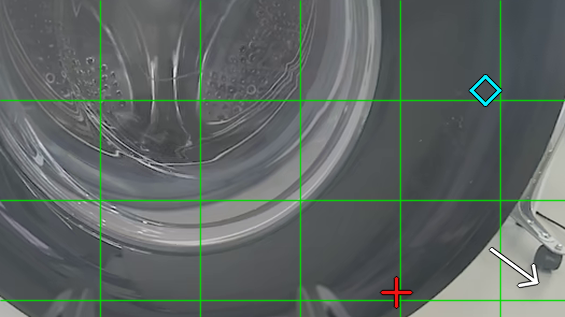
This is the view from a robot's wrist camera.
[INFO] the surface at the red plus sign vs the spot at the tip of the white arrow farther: the spot at the tip of the white arrow
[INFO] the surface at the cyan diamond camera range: 31.8 cm
